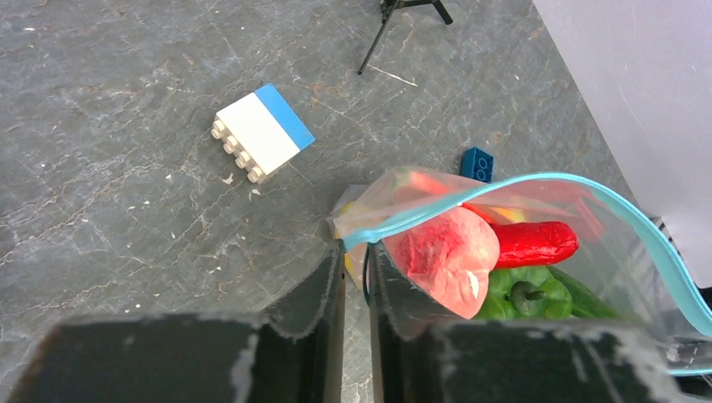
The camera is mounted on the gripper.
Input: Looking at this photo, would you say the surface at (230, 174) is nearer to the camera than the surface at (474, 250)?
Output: No
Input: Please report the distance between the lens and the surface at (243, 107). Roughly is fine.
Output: I'd estimate 301 millimetres.
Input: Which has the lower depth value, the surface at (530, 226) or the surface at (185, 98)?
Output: The surface at (530, 226).
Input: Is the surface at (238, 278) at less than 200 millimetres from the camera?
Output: No
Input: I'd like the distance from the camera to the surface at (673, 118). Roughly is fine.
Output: Close to 569 millimetres.
